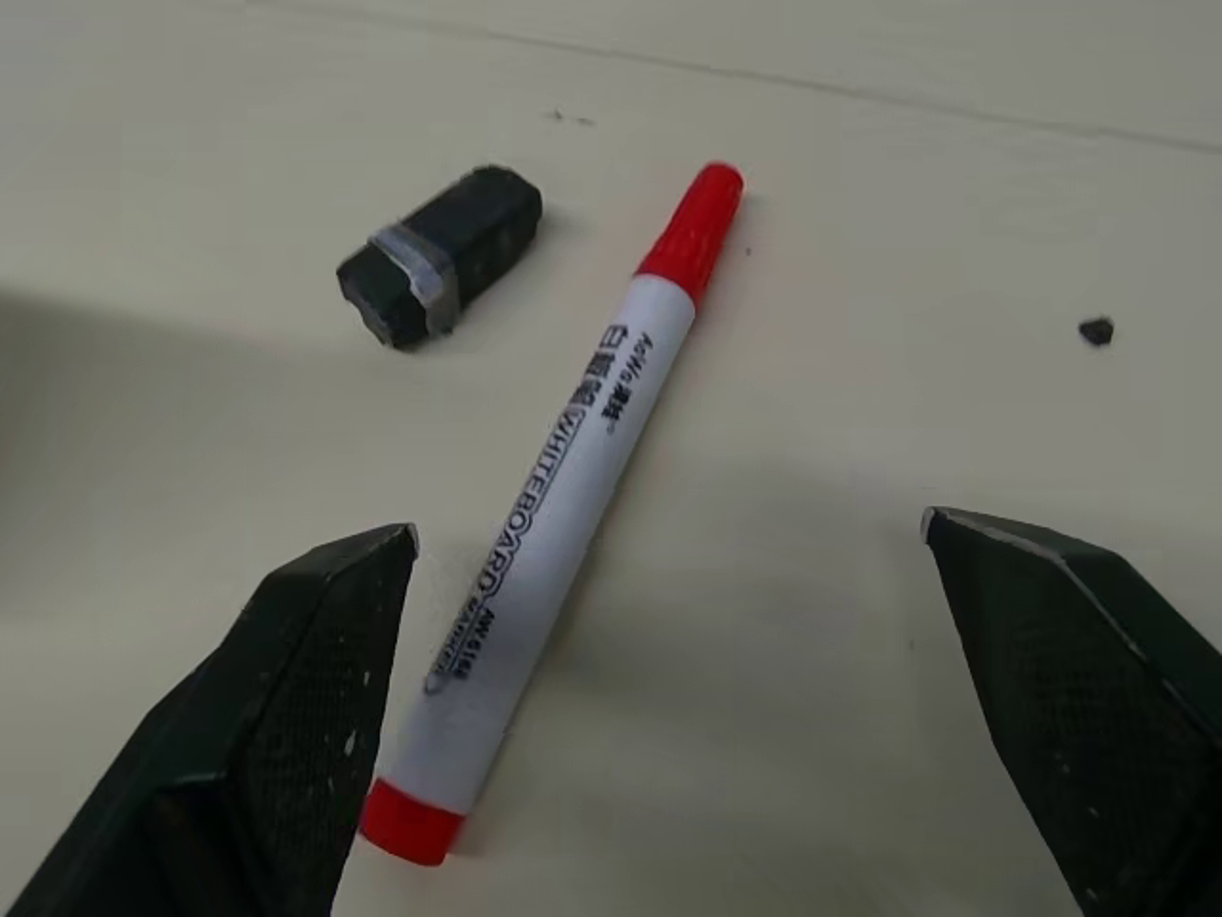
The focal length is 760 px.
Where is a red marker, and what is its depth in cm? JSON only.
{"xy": [422, 797], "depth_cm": 10.5}
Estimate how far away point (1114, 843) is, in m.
0.065
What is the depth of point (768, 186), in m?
0.166
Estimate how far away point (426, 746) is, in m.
0.107
